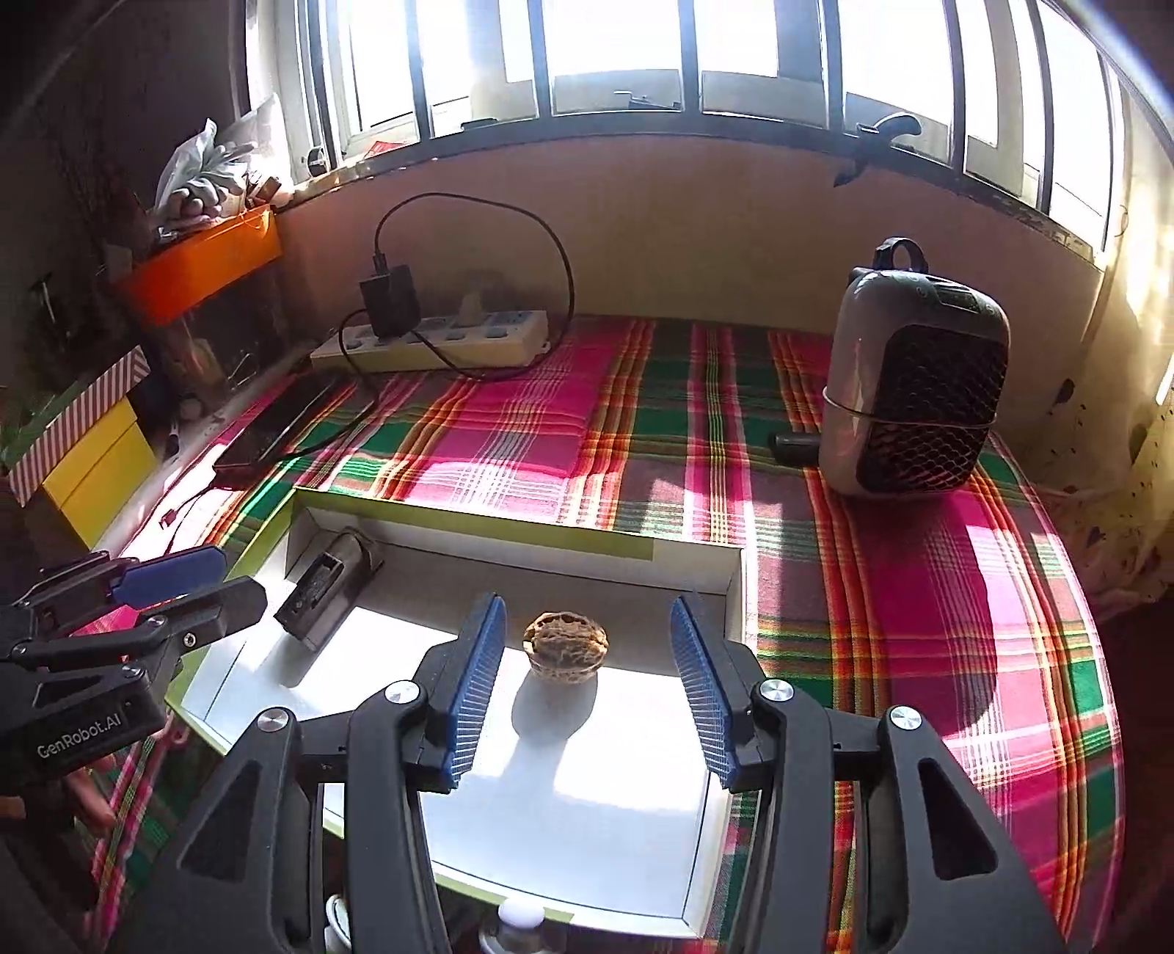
Question: Edge to edge, how wide is the walnut?
Answer: ~1.3 inches

Question: Depth estimate for the walnut, please.
Answer: ~6.3 inches

